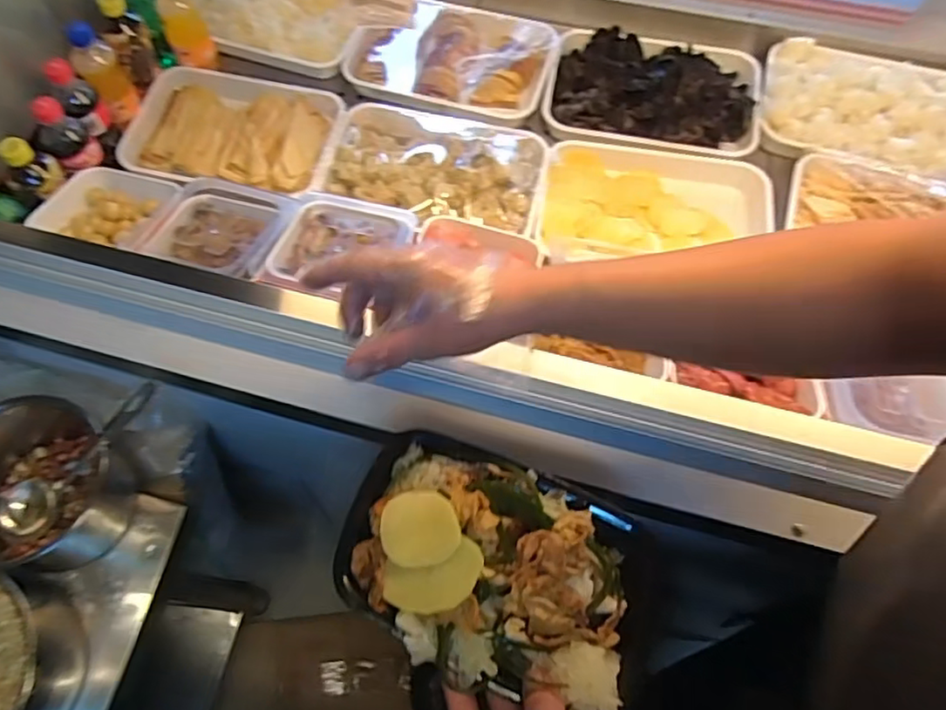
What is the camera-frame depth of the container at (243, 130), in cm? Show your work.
Opposite edges: (136, 115), (330, 149)
True size across the line of sight ≈ 28.7 cm
Apparent size = √((330 − 136)² + (149 − 115)²) = 197 px
Focal length ≈ 610 px
Distance = focal length × true size ÷ apparent size = 610 × 28.7 ÷ 197 = 88.9 cm
